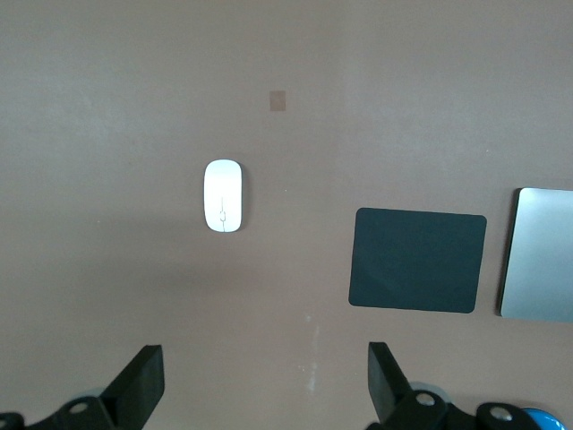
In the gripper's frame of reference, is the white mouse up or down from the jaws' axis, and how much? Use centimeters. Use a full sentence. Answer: Seen from the wrist camera, the white mouse sits off the gripper axis vertically, at 9.7 cm up.
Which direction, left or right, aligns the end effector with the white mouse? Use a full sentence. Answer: To grasp the white mouse, the jaws have to slide left.
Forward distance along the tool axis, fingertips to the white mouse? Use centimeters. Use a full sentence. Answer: The fingertips would draw level with the white mouse after a forward move of 38.2 cm.
